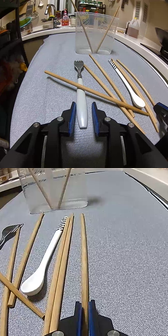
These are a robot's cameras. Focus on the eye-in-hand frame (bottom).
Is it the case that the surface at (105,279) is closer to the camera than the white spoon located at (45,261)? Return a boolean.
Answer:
true
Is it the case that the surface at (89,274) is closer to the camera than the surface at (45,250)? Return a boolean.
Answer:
true
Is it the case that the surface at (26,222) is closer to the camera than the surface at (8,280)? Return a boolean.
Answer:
false
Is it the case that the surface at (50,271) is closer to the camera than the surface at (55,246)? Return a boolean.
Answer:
true
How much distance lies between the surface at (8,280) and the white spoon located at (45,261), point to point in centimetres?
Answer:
around 5.1 centimetres
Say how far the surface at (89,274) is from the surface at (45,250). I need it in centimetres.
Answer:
around 8.1 centimetres
